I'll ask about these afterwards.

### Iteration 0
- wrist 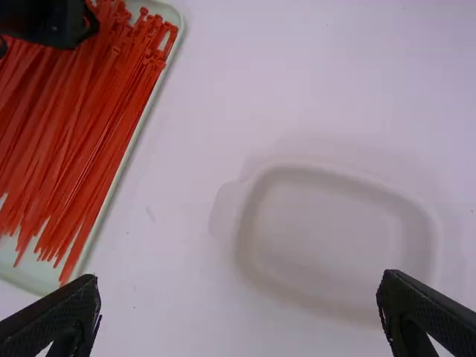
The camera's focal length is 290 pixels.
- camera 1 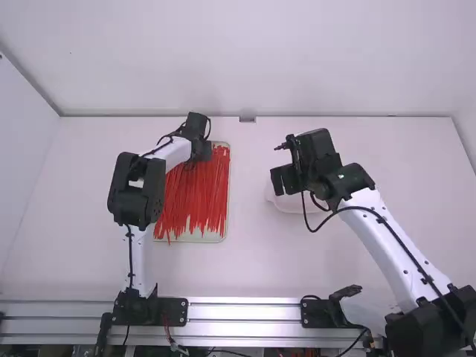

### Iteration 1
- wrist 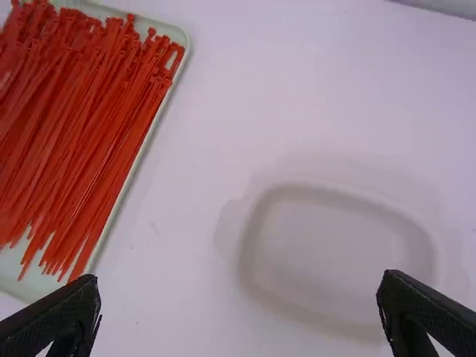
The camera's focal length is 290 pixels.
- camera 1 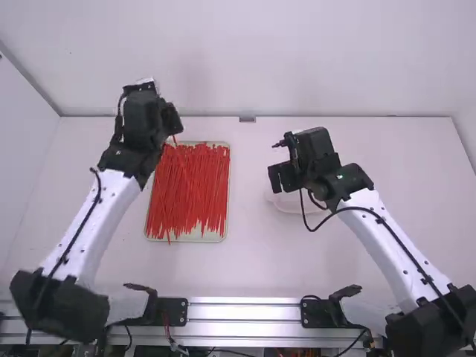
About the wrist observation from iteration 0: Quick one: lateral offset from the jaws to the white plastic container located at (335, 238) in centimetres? 10.1 cm right
